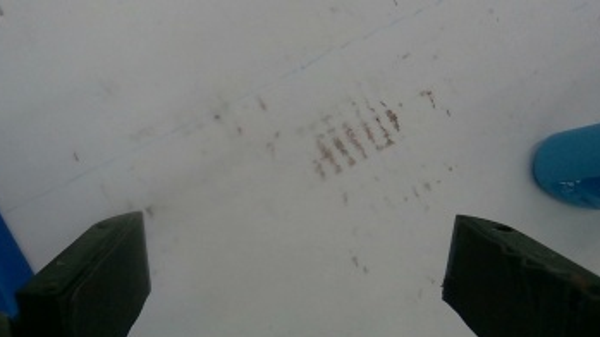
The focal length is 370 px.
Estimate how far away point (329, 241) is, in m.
0.26
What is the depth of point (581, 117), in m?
0.29
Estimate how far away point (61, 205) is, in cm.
23.6
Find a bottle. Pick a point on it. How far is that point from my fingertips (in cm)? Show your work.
Where the fingertips would meet: at (292, 228), depth ≈ 11.2 cm
Bottle: at (581, 164), depth ≈ 24.3 cm
Forward = object depth - fingertip depth = 24.3 - 11.2 = 13.1 cm
Right of the fingertips ≈ 20.4 cm
Down from the fingertips ≈ -3.5 cm
Straight-line distance = √(forward² + right² + down²) = √(13.1² + 20.4² + (-3.5)²) = 24.5 cm
